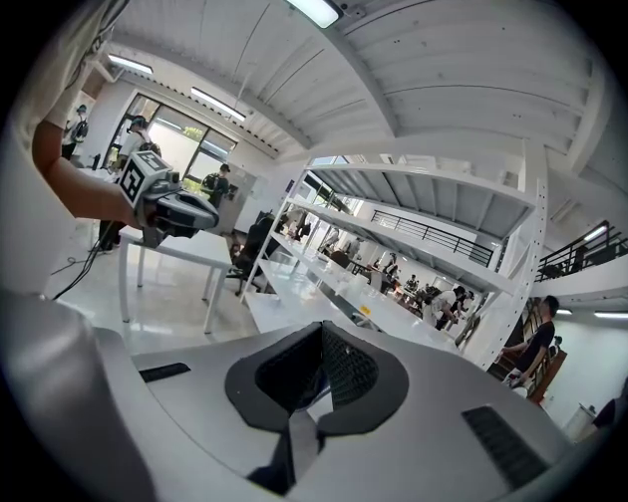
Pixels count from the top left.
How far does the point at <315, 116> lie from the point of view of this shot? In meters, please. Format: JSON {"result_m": 1.9}
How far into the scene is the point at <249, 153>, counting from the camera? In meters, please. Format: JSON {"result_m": 3.8}
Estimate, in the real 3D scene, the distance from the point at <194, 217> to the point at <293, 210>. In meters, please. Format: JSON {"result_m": 5.3}
